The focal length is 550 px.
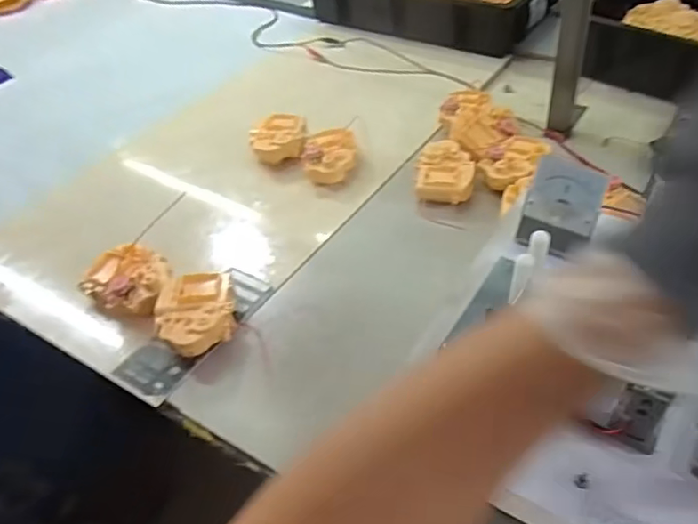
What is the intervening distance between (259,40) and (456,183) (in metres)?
0.66

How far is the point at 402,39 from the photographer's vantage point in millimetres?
1065

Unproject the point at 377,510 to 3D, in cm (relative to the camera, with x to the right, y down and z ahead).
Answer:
(1.2, 10.2, 22.5)

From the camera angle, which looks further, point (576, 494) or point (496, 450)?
point (576, 494)

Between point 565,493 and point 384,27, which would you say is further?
point 384,27

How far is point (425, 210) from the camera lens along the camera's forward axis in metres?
0.68

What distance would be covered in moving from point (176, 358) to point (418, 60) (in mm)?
688

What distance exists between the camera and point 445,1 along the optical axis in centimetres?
99.9

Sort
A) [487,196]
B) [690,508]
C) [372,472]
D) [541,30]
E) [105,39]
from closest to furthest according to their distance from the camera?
[372,472] → [690,508] → [487,196] → [541,30] → [105,39]

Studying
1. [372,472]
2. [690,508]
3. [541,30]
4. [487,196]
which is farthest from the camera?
[541,30]

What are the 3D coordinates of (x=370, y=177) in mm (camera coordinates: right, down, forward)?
(32, -114, 757)

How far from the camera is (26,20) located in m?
1.44

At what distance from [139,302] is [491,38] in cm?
72.4

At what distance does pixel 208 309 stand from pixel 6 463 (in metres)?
0.62

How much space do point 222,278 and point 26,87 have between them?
1.02 meters

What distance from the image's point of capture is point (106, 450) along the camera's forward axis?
1.08 m

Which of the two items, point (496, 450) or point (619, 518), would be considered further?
point (619, 518)

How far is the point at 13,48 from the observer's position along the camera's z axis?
4.356ft

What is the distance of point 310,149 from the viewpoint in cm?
75.6

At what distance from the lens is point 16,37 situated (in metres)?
1.36

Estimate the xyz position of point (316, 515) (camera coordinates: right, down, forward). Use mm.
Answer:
(-12, 100, 217)

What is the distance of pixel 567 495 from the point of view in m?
0.34

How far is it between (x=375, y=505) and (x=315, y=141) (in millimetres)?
610
